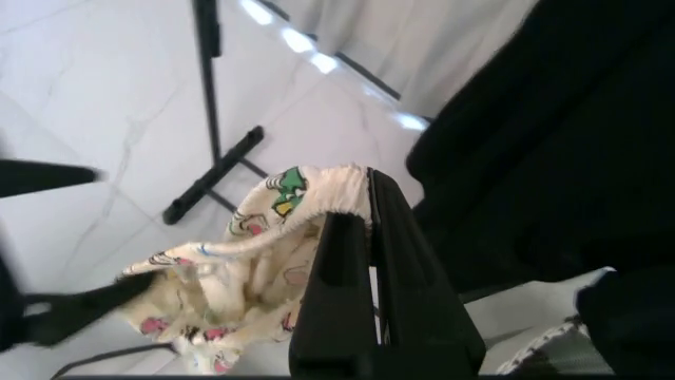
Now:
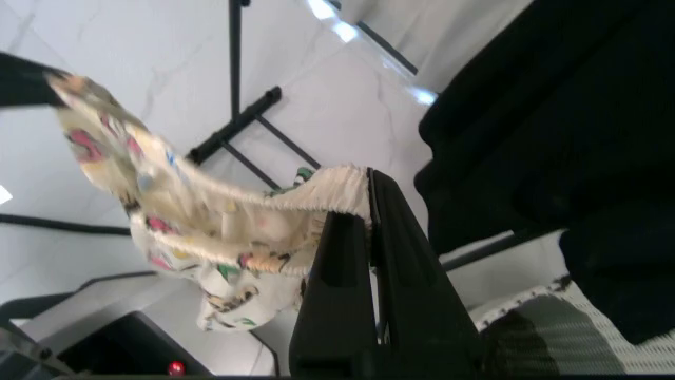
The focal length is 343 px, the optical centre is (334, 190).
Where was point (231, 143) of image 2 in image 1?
[214, 189]
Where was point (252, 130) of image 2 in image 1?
[236, 173]
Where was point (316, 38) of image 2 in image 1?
[296, 72]
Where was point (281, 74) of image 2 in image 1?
[262, 112]
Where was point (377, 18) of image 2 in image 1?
[354, 47]
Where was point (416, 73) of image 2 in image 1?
[399, 99]
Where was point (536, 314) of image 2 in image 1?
[549, 345]
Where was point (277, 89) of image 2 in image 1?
[259, 128]
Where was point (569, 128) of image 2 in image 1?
[570, 176]
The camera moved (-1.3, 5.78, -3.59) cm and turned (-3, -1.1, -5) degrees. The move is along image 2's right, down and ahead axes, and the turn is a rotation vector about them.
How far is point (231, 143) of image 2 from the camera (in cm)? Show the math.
Same point in image 1: (214, 189)
Lens distortion: small
With the camera's turn undone = (214, 189) rotated by (3, 1.1, 5) degrees = (222, 161)
Parallax in y = 161 − 143 = 18 px
Pixels from centre = 161 − 190 = -29 px
Depth = (focal length × move down − pixels from centre × move ahead) / parallax = (343 × 5.78 − (-29) × (-3.59)) / 18 = (1982.54 − 104.11) / 18 = 1878.43 / 18 = 104.4 cm
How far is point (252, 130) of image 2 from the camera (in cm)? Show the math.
Same point in image 1: (236, 173)
Lens distortion: small
With the camera's turn undone = (236, 173) rotated by (3, 1.1, 5) degrees = (245, 147)
Parallax in y = 147 − 130 = 17 px
Pixels from centre = 147 − 190 = -43 px
Depth = (focal length × move down − pixels from centre × move ahead) / parallax = (343 × 5.78 − (-43) × (-3.59)) / 17 = (1982.54 − 154.37) / 17 = 1828.17 / 17 = 107.5 cm
